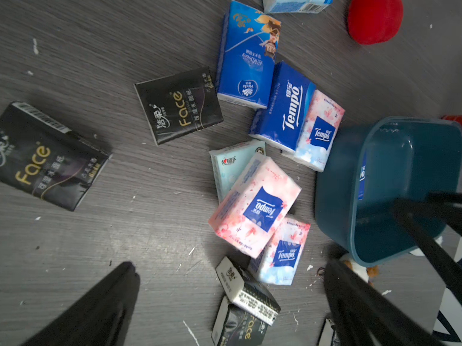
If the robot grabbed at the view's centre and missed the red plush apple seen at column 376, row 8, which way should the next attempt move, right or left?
right
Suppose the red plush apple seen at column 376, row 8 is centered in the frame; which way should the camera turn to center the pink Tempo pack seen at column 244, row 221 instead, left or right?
left
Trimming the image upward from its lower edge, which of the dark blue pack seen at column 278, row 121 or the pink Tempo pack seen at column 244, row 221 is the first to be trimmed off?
the pink Tempo pack
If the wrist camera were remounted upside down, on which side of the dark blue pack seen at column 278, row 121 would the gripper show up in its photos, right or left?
right
